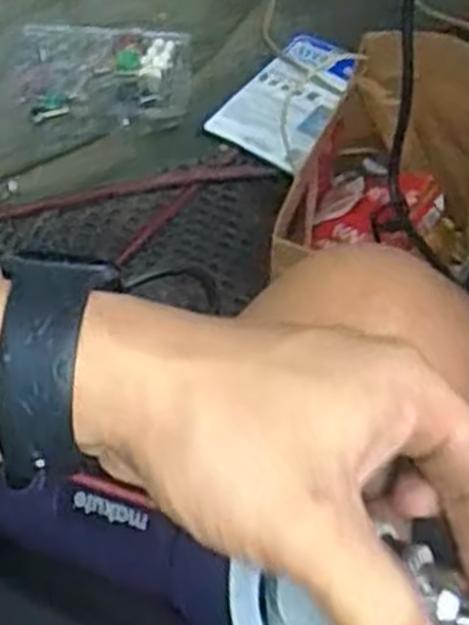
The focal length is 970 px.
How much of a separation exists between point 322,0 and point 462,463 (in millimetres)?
994

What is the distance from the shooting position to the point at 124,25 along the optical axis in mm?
1131

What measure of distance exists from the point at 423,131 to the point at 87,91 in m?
0.391

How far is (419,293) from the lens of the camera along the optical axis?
0.432 meters

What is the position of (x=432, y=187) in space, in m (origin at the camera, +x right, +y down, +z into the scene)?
(0.178, -0.115, 0.884)

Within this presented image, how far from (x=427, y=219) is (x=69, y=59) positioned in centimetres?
46.8

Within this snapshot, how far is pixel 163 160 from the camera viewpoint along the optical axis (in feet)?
3.527

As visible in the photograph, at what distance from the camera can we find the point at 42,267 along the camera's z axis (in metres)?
0.282

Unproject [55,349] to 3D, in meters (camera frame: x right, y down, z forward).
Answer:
(-0.049, 0.010, 0.265)

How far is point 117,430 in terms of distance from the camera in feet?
0.872

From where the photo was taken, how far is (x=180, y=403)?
10.22 inches

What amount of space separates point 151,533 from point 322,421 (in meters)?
0.087

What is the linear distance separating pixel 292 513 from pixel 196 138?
2.803ft

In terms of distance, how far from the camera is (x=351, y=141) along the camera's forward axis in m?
0.939

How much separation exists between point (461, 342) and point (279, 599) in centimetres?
15.8

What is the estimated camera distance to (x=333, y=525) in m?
0.252

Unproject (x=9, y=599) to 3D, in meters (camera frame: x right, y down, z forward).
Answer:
(-0.078, 0.098, 0.339)

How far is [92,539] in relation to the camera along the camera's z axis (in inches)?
13.03
